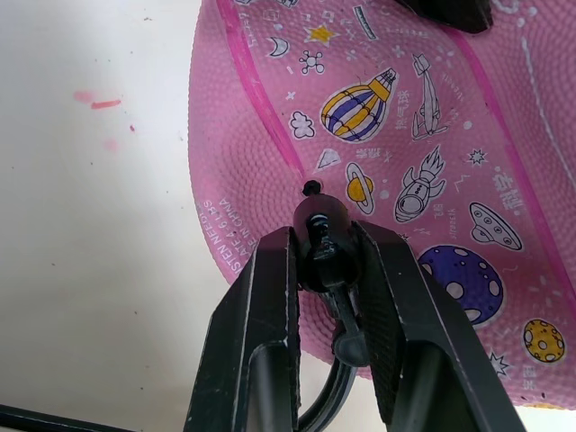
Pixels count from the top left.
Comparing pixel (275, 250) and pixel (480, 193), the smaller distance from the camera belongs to pixel (275, 250).
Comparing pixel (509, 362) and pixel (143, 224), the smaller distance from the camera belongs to pixel (509, 362).
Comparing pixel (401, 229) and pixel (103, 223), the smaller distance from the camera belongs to pixel (401, 229).
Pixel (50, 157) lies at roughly 0.18 meters from the camera.
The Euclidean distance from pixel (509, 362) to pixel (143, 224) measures 0.17 meters.
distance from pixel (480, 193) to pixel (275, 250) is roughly 0.07 meters
